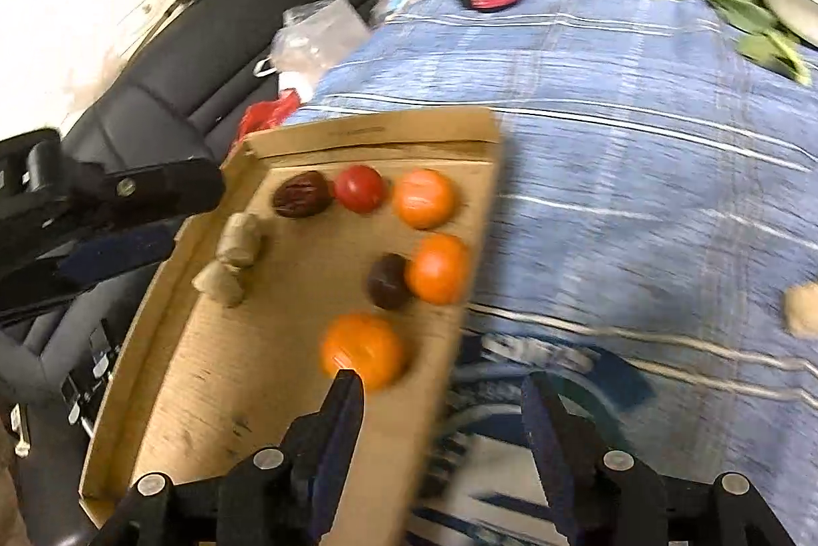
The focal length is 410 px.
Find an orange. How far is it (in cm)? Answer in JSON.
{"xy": [358, 341], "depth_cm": 17.2}
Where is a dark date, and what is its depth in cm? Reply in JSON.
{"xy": [306, 193], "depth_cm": 24.9}
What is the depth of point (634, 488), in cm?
6.5
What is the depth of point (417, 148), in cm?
25.5
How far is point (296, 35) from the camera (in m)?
0.624
